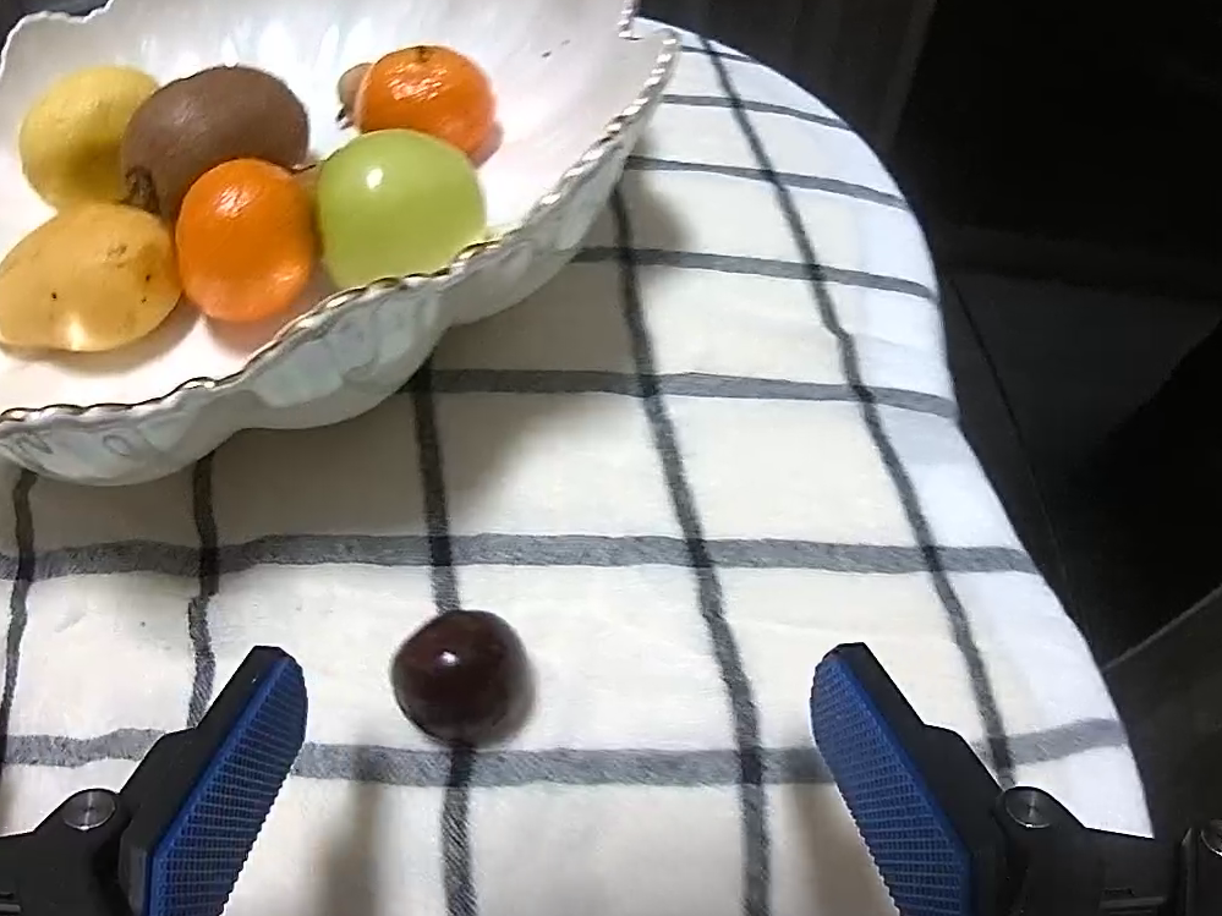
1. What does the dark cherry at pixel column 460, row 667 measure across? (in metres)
Width-wise, the dark cherry at pixel column 460, row 667 comes in at 0.026 m.
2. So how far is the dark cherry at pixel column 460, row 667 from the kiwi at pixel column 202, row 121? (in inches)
The Euclidean distance from the dark cherry at pixel column 460, row 667 to the kiwi at pixel column 202, row 121 measures 7.0 in.
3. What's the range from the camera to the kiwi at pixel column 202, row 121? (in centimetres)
In camera coordinates, the kiwi at pixel column 202, row 121 has a depth of 19.7 cm.
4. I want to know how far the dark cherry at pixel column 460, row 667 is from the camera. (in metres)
The camera sees the dark cherry at pixel column 460, row 667 at a depth of 0.138 m.
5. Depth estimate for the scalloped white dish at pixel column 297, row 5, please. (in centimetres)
The scalloped white dish at pixel column 297, row 5 sits 28.2 cm from the camera.
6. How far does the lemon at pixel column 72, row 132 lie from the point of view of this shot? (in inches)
The distance from the camera to the lemon at pixel column 72, row 132 is 8.0 in.
